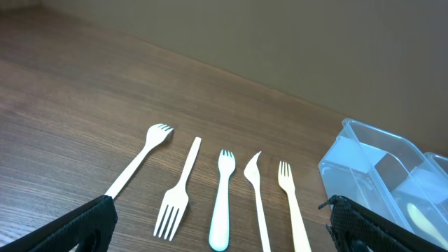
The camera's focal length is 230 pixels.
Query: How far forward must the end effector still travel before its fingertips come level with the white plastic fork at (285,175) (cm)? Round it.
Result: That'd be 22 cm.
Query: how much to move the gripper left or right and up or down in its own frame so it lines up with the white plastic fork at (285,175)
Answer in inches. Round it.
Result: To line the gripper up with the white plastic fork at (285,175) in its own frame, it should move 4 in right and 6 in down.
